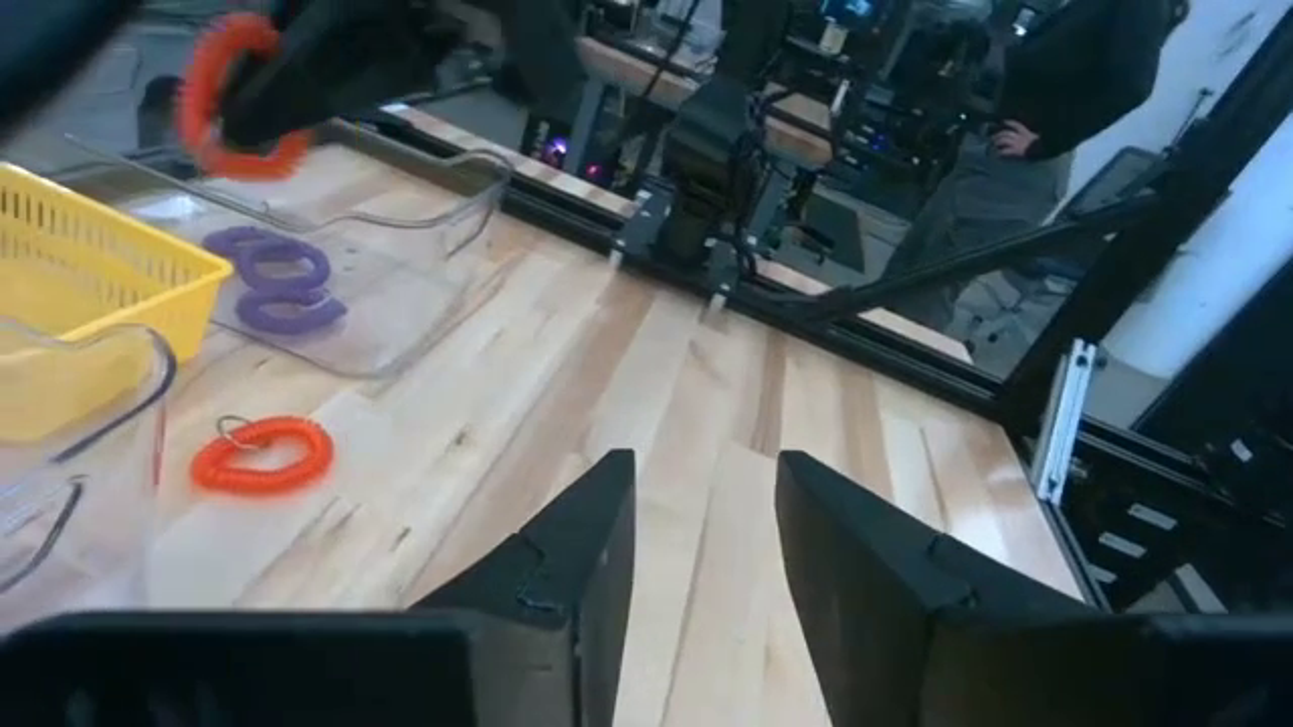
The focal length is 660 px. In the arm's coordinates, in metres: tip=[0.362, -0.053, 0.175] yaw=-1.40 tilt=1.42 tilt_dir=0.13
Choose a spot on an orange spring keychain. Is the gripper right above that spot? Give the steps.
Orange spring keychain: at (245, 33)
Where the gripper would land: below the image
Offset right in the image ≈ -0.169 m
Offset up in the image ≈ 0.174 m
Image right, in the arm's axes = (cos(yaw), sin(yaw)) = (cos(-1.40), sin(-1.40)) = (0.170, -0.985)
Image up, in the arm's axes = (-sin(yaw), cos(yaw)) = (0.985, 0.170)
Move = offset right × image right + offset up × image up = -0.169 × (0.170, -0.985) + 0.174 × (0.985, 0.170) = (0.143, 0.196) m
Goal = tip + move = (0.362, -0.053) + (0.143, 0.196) = (0.505, 0.143) m
Length of the move = √(0.143² + 0.196²) = 0.243 m
Lined up (within 0.02 m)? 0.243 ≥ 0.02, so no
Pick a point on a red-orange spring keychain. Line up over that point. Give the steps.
Red-orange spring keychain: at (239, 481)
Where the gripper would land: below the image
Offset right in the image ≈ -0.150 m
Offset up in the image ≈ 0.142 m
Image right, in the arm's axes = (cos(yaw), sin(yaw)) = (cos(-1.40), sin(-1.40)) = (0.170, -0.985)
Image up, in the arm's axes = (-sin(yaw), cos(yaw)) = (0.985, 0.170)
Move = offset right × image right + offset up × image up = -0.150 × (0.170, -0.985) + 0.142 × (0.985, 0.170) = (0.114, 0.172) m
Goal = tip + move = (0.362, -0.053) + (0.114, 0.172) = (0.476, 0.119) m
Length of the move = √(0.114² + 0.172²) = 0.206 m
Lined up before the move (within 0.02 m)? 0.206 ≥ 0.02, so no
